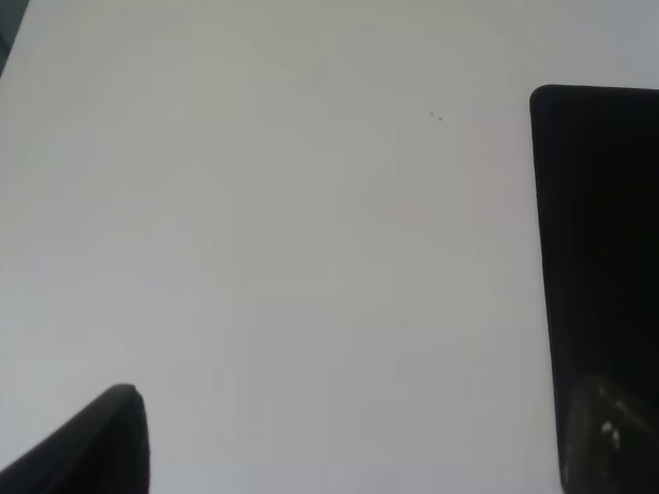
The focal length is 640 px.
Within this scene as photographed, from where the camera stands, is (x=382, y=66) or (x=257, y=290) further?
(x=382, y=66)

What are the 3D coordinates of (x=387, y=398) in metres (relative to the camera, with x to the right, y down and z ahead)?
(0.035, 0.093, 0.394)

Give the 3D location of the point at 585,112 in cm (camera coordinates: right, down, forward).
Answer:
(19.3, -10.2, 49.0)

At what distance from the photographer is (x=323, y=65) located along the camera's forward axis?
0.510m

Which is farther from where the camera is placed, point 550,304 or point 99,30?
point 99,30

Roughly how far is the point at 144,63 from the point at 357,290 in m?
0.249

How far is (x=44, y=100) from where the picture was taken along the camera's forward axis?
48.5cm

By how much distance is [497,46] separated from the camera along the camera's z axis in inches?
20.66

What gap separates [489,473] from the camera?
376 mm

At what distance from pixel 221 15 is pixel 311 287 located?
251 millimetres

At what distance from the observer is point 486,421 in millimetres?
390

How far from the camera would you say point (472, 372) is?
403 millimetres

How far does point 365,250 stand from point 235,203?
0.097m

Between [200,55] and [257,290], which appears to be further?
[200,55]

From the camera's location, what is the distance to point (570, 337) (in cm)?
40.7

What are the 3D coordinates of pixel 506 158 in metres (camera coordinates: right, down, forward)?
(0.130, -0.065, 0.476)

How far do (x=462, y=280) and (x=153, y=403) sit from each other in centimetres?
21.1

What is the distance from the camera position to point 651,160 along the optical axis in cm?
47.3

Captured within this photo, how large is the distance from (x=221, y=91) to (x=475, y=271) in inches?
9.19

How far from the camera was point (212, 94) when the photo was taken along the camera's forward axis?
19.41 inches

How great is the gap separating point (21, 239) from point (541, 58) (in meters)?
0.411
